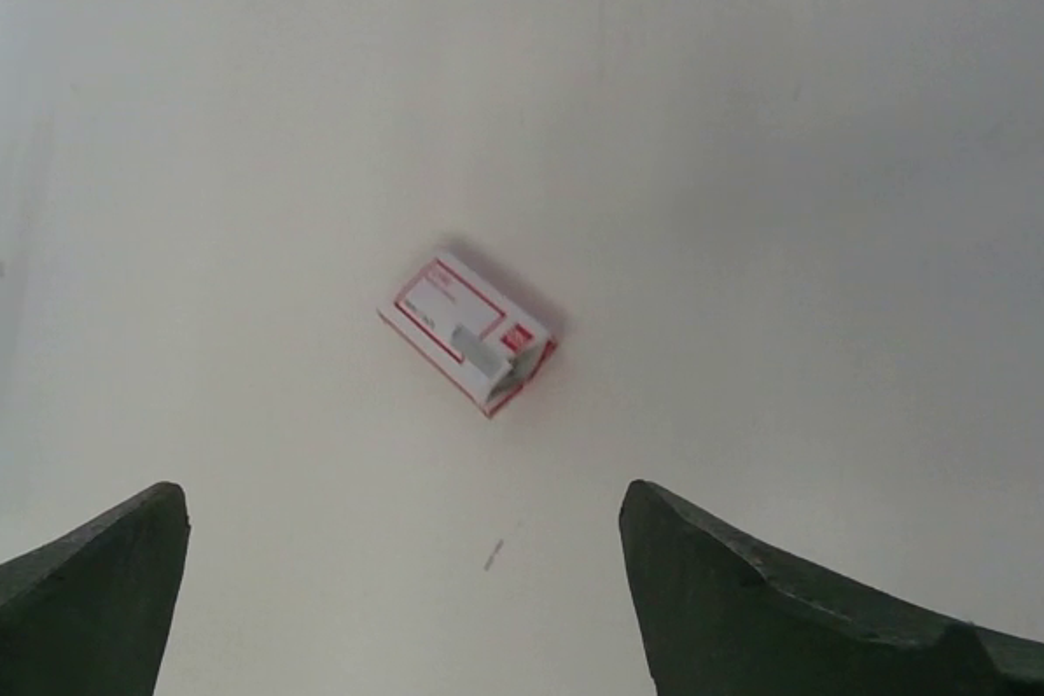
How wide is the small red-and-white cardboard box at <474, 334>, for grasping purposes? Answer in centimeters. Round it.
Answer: 4 cm
